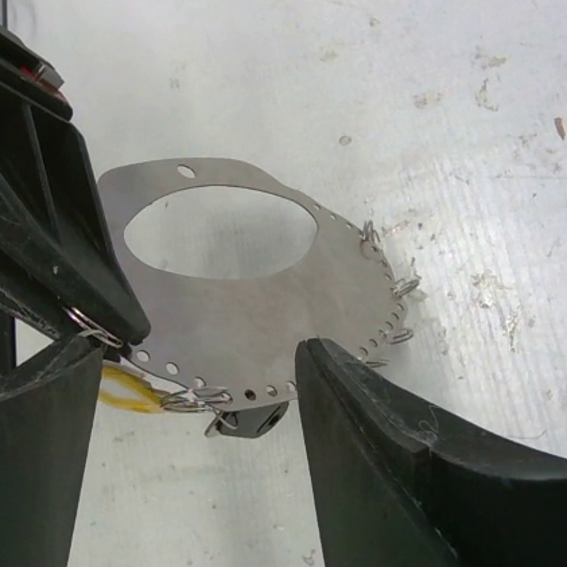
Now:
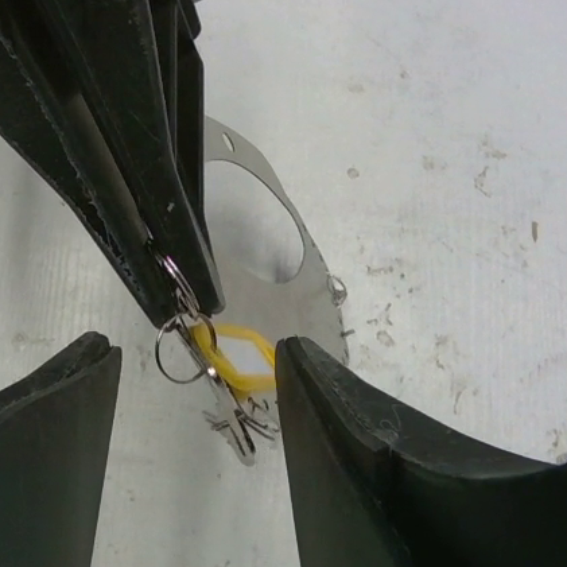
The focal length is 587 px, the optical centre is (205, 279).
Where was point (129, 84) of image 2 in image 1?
moved
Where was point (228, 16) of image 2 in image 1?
[194, 41]
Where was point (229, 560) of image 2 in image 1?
[314, 549]
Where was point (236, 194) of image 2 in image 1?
[240, 201]
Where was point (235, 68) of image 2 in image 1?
[211, 85]
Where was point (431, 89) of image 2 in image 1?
[405, 24]
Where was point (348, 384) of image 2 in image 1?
on the gripper
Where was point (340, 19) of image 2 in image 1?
out of view
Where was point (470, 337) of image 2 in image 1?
[511, 266]
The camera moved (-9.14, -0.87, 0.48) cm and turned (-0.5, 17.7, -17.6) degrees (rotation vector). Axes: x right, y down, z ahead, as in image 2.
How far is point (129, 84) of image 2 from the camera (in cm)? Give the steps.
In image 1: it moved, so can't triangulate
Depth by eye ≈ 11.7 cm
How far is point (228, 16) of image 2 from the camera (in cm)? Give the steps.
In image 1: (194, 41)
Lens distortion: small
Without the rotation = (194, 41) rotated by (0.5, -17.7, 17.6) degrees = (87, 6)
Parallax in x = 87 - 228 = -141 px
Pixels from centre = 87 - 205 = -118 px
Depth = (focal length · move right - pixels from centre · move ahead) / parallax = (587 · (-9.14) - (-118) · 0.48) / (-141) = (-5365.18 - (-56.64)) / (-141) = -5308.54 / (-141) = 37.6 cm
